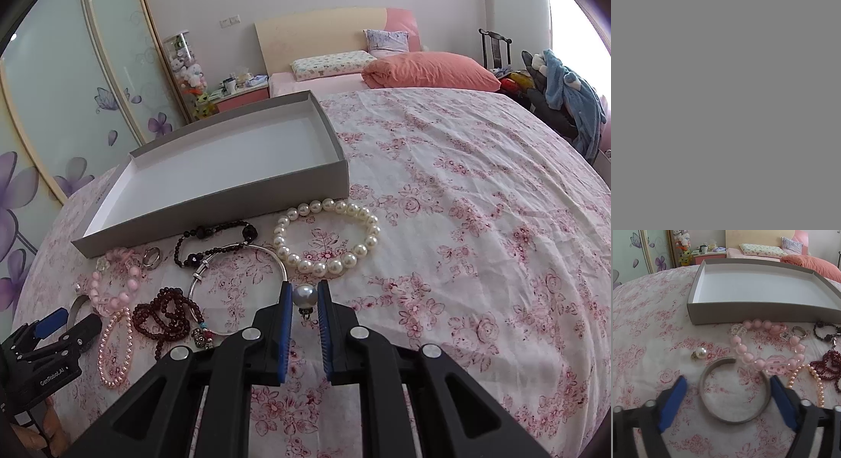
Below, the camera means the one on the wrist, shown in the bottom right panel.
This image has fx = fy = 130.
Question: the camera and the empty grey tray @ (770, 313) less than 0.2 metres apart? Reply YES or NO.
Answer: YES.

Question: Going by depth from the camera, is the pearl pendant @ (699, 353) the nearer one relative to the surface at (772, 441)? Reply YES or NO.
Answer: NO.

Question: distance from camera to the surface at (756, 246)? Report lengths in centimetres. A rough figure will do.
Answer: 141 centimetres.

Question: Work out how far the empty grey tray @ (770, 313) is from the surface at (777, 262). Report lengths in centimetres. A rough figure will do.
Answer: 23 centimetres.

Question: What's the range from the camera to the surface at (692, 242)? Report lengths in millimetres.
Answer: 1507 millimetres.

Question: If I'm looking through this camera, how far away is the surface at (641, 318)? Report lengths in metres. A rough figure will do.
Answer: 0.18 metres.

